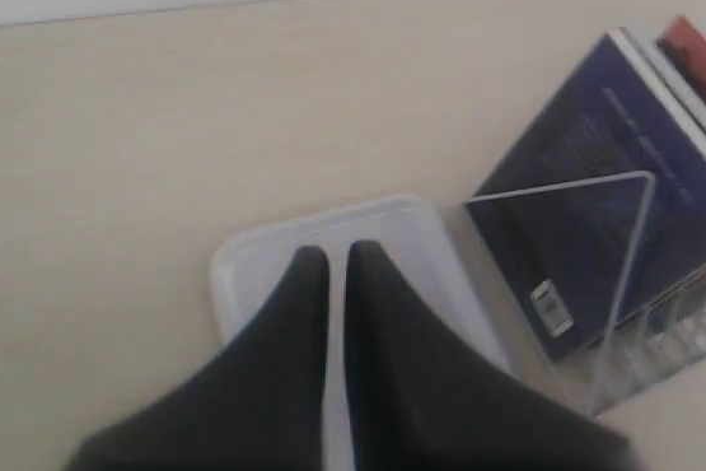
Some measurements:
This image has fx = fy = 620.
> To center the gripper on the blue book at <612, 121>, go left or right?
Right.
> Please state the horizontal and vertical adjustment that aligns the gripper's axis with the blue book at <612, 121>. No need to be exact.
Right 0.17 metres, then down 0.05 metres.
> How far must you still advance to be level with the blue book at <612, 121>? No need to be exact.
0.27 metres.
